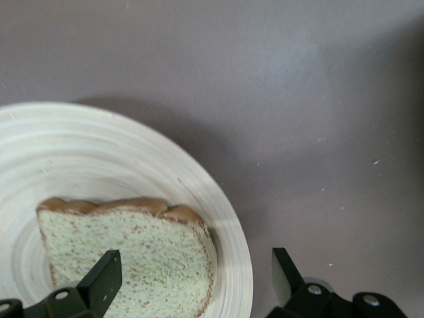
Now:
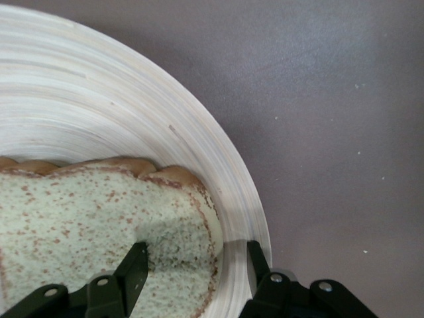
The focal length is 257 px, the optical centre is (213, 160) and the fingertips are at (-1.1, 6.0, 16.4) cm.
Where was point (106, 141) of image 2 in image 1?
[130, 186]
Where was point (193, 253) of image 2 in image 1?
[195, 269]
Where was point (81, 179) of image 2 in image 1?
[113, 217]
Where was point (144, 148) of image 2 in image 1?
[158, 191]
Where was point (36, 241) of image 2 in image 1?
[78, 260]
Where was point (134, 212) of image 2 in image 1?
[151, 241]
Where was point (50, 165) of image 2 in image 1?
[89, 205]
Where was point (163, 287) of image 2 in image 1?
[173, 295]
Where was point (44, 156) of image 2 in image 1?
[84, 197]
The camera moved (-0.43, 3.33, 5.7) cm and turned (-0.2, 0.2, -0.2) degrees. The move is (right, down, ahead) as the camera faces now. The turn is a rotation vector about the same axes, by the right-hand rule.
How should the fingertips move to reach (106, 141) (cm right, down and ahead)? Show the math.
Match in image 1: (130, 186)
Lens distortion: small
Corrected for the turn = (130, 186) rotated by (0.2, -0.2, 0.2) degrees = (129, 185)
Disparity in y = 185 - 141 = 44 px
Pixels from centre = 185 - 160 = 25 px
Depth = (focal length * move down - pixels from centre * move ahead) / disparity = (257 * 3.33 - 25 * 5.7) / 44 = (855.81 - 142.5) / 44 = 713.31 / 44 = 16.2 cm
Right of the camera = (x - centre x) * depth / focal length = (106 - 213) * 16.2 / 257 = -6.7 cm
Down from the camera = (y - centre y) * depth / focal length = (141 - 160) * 16.2 / 257 = -1.2 cm
From the fingertips = (right, down, depth) - fingertips = (-6.7, -1.2, 16.2) - (-1.1, 6.0, 16.4) = (-5.6, -7.2, -0.2) cm
Between the fingers? no
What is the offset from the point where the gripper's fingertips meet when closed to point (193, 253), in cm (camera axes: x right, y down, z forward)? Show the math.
Match in image 1: (195, 269)
Lens distortion: small
Corrected for the turn = (195, 269) rotated by (0.2, -0.2, 0.2) degrees = (194, 268)
Disparity in y = 268 - 253 = 15 px
Pixels from centre = 268 - 160 = 108 px
Depth = (focal length * move down - pixels from centre * move ahead) / disparity = (257 * 3.33 - 108 * 5.7) / 15 = (855.81 - 615.6) / 15 = 240.21 / 15 = 16.0 cm
Right of the camera = (x - centre x) * depth / focal length = (193 - 213) * 16.0 / 257 = -1.2 cm
Down from the camera = (y - centre y) * depth / focal length = (253 - 160) * 16.0 / 257 = 5.8 cm
From the fingertips = (right, down, depth) - fingertips = (-1.2, 5.8, 16.0) - (-1.1, 6.0, 16.4) = (-0.1, -0.2, -0.4) cm
Between the fingers? yes
